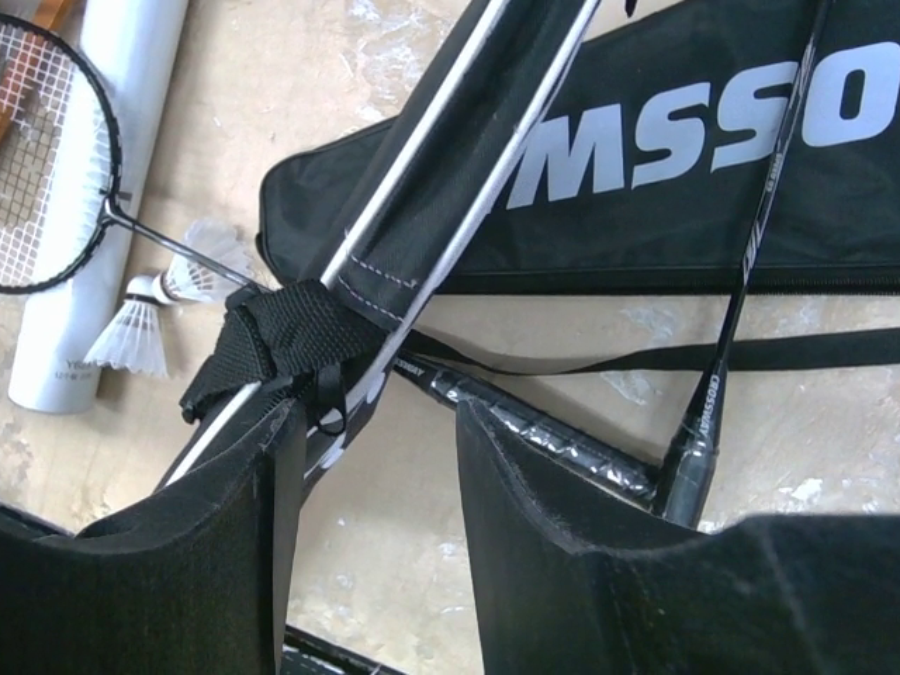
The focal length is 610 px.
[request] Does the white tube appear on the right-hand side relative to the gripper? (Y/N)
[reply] N
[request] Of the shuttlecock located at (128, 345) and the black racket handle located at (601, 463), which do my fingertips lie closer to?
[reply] the black racket handle
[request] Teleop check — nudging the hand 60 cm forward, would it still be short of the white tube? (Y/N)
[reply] N
